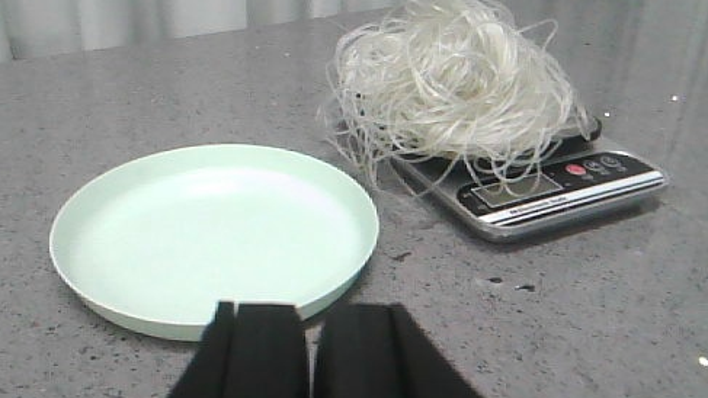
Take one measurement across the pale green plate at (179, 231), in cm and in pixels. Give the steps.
Real size ≈ 18.1 cm
Edges: (57, 270), (373, 206)
Apparent size = √((373 − 57)² + (270 − 206)²) = 322 px
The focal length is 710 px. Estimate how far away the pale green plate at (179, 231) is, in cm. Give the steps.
Depth = focal length × real size / apparent size = 710 × 18.1 / 322 = 39.9 cm
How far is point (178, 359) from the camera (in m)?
0.341
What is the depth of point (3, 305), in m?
0.376
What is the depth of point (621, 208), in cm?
44.7
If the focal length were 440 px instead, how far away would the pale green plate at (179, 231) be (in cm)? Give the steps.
Depth = focal length × real size / apparent size = 440 × 18.1 / 322 = 24.7 cm
